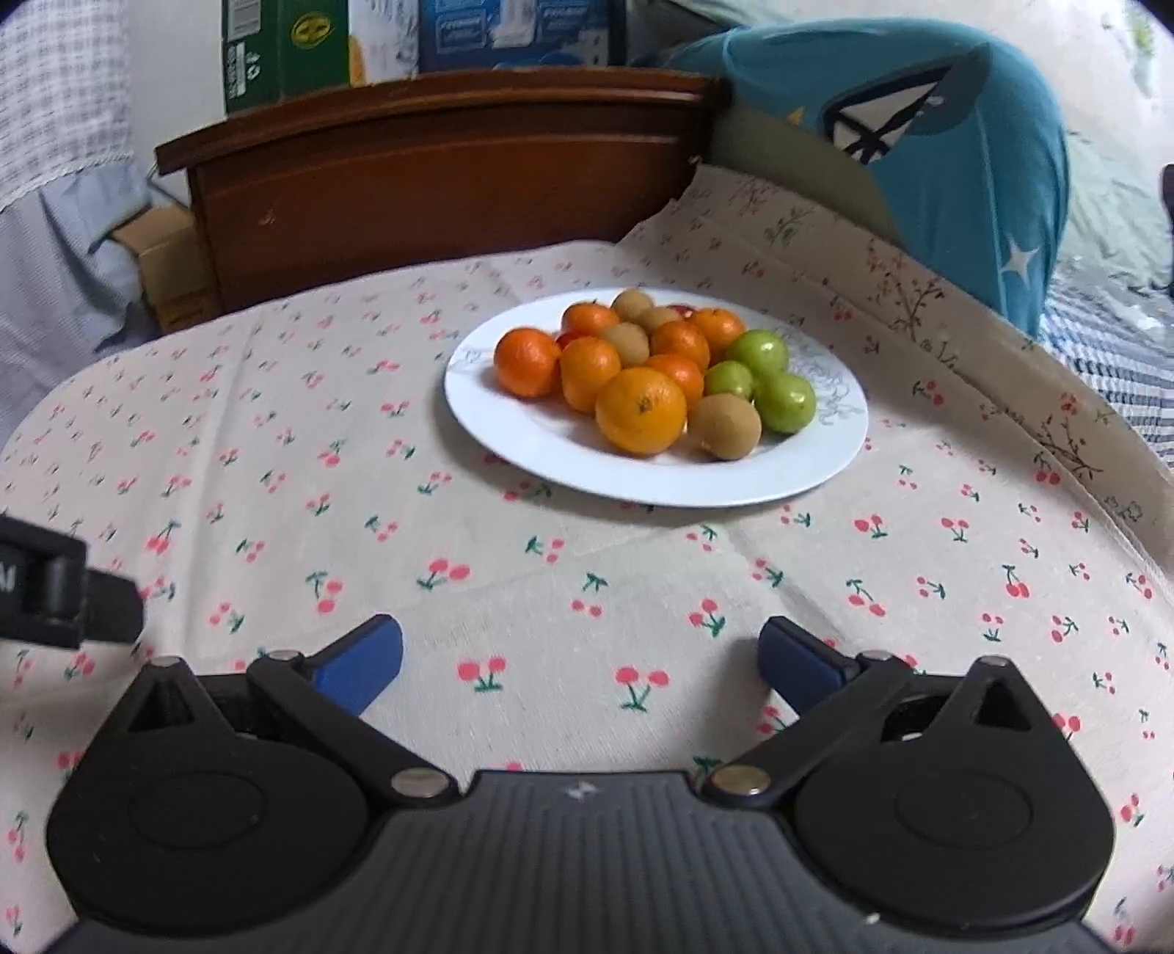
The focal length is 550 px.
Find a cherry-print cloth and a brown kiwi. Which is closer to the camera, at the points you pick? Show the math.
Cherry-print cloth: at (293, 456), depth ~ 22.7 cm
Brown kiwi: at (726, 425), depth ~ 20.4 cm
Compare the depths: 20.4 < 22.7
Closer to the camera: brown kiwi
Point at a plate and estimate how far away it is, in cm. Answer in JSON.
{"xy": [513, 430], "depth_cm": 22.0}
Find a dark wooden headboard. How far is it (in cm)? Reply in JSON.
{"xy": [439, 169], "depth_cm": 38.3}
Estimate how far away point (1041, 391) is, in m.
0.196
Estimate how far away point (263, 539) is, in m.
0.187
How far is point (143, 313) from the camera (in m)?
0.480
